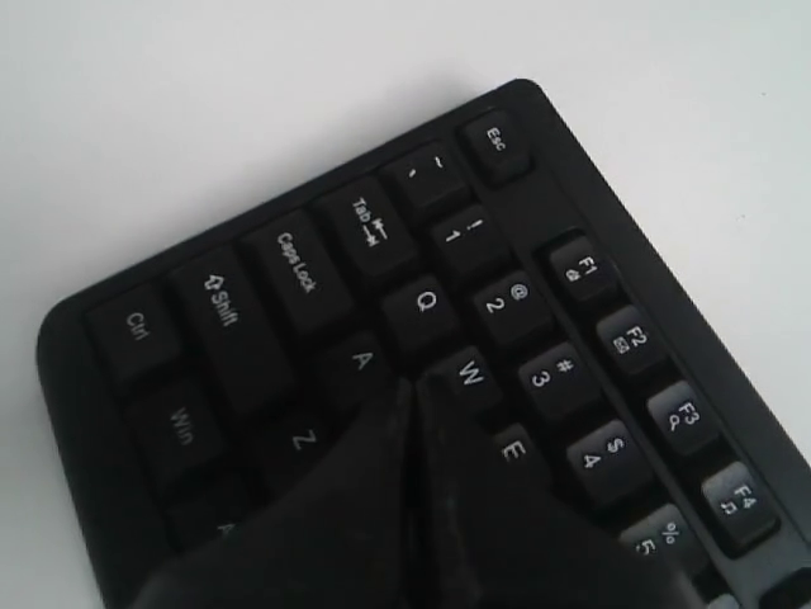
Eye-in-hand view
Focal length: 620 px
gripper has to go right for the keyboard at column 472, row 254? yep
image from the wrist: is it up or down to get on the keyboard up
tcp to the keyboard along the approach axis, how far ~0.04 m
